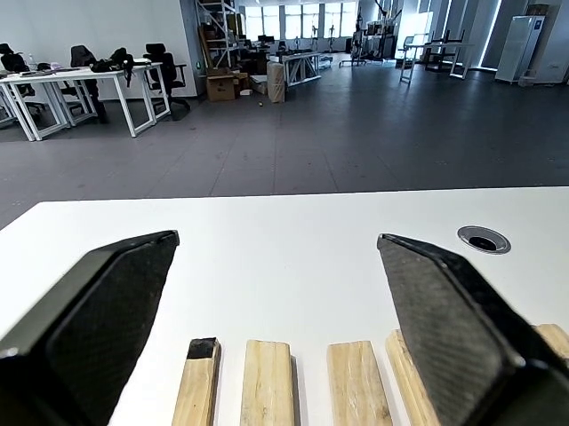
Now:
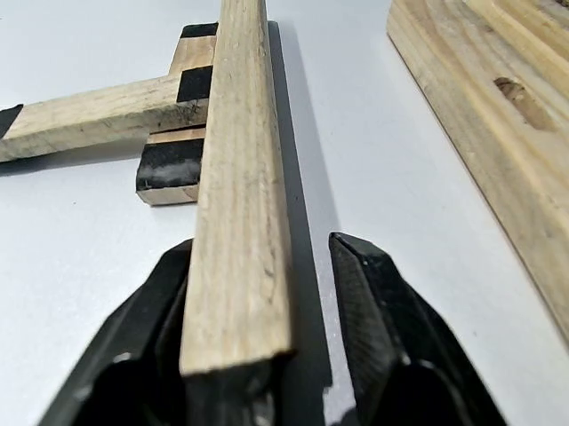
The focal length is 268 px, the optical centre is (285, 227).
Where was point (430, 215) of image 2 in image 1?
out of view
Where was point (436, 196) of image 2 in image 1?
out of view
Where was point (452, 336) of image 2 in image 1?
on the gripper
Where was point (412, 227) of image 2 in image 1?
out of view
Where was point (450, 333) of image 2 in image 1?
on the gripper
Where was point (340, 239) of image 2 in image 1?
out of view
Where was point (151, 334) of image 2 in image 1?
on the gripper
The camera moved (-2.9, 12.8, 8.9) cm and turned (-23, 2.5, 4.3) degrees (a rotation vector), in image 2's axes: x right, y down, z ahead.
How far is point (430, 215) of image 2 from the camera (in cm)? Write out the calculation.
Same point in image 1: out of view, so can't triangulate
Depth ≈ 10.4 cm
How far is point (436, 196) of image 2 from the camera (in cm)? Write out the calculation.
Same point in image 1: out of view, so can't triangulate
Depth ≈ 10.9 cm
